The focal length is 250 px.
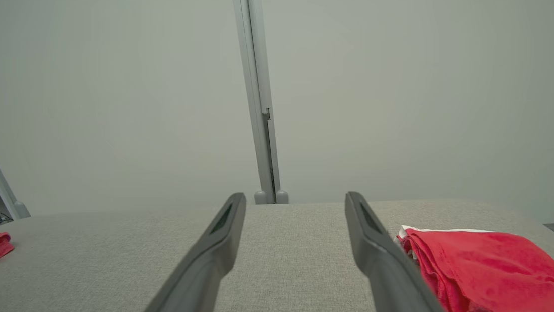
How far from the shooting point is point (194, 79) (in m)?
0.713

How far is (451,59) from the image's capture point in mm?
603

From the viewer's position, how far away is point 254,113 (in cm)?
71.9

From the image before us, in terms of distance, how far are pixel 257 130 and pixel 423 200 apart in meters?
0.471

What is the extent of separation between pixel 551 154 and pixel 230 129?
0.916m

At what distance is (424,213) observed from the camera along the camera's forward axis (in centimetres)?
37.5

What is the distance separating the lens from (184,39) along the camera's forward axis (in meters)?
0.684

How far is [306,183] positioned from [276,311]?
546mm

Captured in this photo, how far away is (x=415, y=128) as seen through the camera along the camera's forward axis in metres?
0.664

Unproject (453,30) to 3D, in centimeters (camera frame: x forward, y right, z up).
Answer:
(58.5, 42.3, 30.3)

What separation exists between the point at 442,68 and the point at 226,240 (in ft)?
2.397

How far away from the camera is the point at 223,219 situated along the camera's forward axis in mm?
89

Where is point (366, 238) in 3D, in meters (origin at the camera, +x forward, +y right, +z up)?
(0.076, 0.029, -0.027)

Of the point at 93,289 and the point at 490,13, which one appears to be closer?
the point at 93,289

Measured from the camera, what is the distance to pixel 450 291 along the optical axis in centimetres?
17.8

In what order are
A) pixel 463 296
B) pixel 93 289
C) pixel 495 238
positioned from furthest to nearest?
pixel 93 289
pixel 495 238
pixel 463 296

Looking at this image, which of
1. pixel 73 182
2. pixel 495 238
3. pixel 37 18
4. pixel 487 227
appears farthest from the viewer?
pixel 73 182

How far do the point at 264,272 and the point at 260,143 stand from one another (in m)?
0.500

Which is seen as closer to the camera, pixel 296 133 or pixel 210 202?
pixel 296 133

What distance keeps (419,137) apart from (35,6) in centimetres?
111.2

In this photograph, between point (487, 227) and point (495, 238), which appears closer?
point (495, 238)

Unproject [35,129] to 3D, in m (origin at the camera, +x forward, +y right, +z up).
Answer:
(0.824, -0.784, 0.085)

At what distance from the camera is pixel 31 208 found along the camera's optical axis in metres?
0.936
